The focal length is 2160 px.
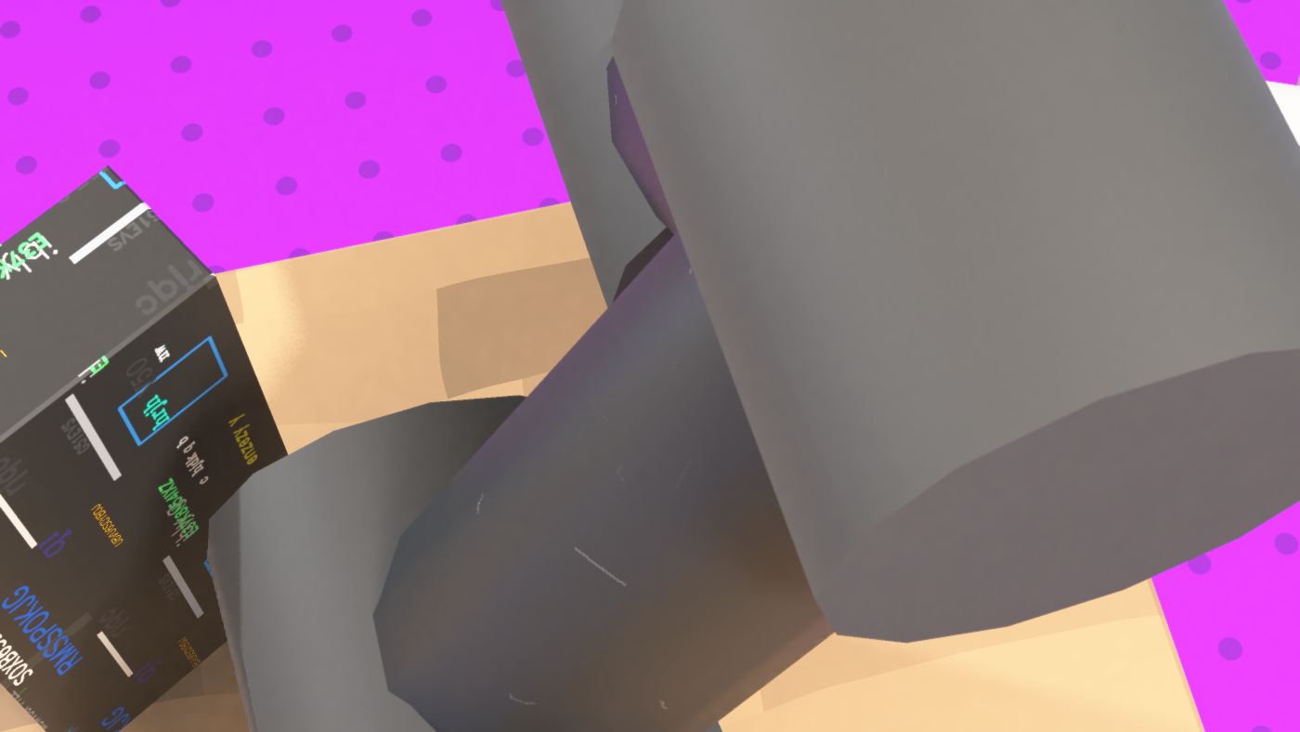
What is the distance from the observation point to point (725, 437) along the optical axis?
33.8 centimetres

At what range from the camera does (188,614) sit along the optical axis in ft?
1.854

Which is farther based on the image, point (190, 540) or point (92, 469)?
point (190, 540)

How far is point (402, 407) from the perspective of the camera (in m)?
0.627

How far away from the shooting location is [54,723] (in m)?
0.552

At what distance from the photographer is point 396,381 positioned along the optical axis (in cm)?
63.1

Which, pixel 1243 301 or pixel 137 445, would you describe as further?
pixel 137 445

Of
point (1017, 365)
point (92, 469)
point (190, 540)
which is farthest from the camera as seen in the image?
point (190, 540)

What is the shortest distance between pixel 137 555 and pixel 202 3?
1.055 meters

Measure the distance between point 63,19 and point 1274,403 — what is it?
1.334 meters

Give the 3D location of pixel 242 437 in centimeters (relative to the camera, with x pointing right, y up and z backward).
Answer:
(-9.8, -1.7, -51.7)

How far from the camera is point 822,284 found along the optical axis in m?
0.298

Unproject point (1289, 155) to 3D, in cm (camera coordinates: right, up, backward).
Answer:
(9.1, 3.0, -30.8)

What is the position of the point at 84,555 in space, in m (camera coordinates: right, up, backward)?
(-0.131, -0.044, -0.500)

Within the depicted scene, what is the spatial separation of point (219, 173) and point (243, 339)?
33.17 inches

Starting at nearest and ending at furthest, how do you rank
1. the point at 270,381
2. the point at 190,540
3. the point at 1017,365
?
the point at 1017,365, the point at 190,540, the point at 270,381

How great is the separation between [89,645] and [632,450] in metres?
0.235

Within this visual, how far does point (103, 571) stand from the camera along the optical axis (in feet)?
1.683

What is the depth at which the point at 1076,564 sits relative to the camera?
334 mm

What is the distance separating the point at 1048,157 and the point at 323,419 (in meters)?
0.372

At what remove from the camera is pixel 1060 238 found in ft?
0.925

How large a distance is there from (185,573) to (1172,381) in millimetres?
332

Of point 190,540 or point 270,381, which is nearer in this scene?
point 190,540
